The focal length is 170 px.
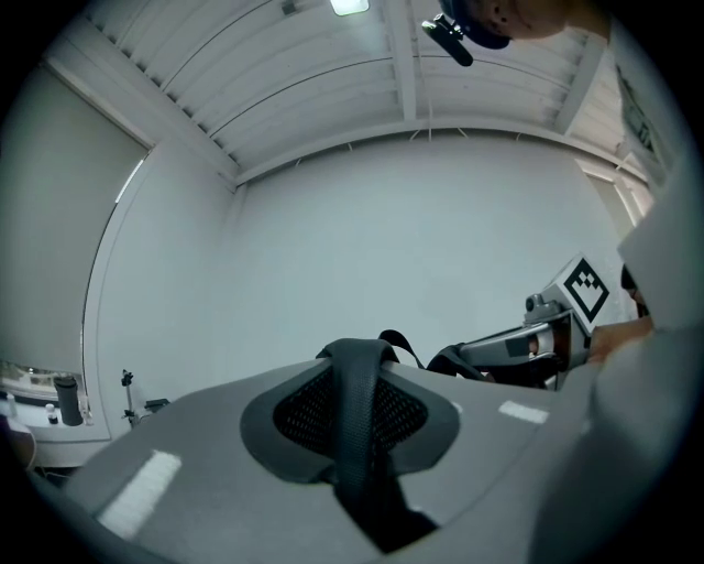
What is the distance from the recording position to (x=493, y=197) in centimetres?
101.4

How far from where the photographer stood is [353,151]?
151.5cm

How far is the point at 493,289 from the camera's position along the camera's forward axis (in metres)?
0.848

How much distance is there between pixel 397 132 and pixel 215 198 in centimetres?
217.1

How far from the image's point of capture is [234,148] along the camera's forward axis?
142.5cm

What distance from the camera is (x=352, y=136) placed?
1354 millimetres

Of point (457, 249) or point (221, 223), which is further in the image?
point (221, 223)

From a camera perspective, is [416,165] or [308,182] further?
[308,182]

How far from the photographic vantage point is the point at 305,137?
146.0cm

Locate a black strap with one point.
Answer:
(358, 431)

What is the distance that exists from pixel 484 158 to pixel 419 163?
0.699 metres

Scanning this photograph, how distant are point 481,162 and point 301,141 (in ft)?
6.200

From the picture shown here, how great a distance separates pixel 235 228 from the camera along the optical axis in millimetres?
1594

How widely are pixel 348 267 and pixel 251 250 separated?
0.993m

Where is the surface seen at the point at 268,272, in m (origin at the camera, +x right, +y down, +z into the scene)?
(-0.698, -0.077, 1.280)

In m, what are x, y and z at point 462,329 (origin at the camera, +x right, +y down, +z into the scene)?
(0.625, 0.276, 0.835)

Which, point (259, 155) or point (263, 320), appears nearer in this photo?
point (263, 320)

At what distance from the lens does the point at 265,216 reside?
151.3 centimetres
